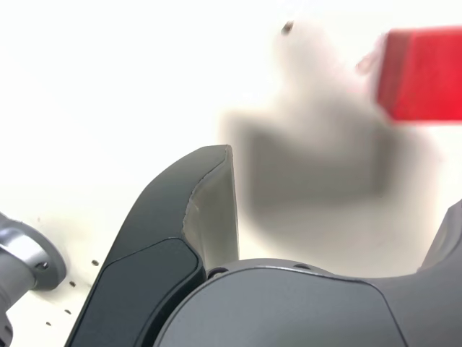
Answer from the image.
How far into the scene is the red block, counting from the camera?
12.4 cm.
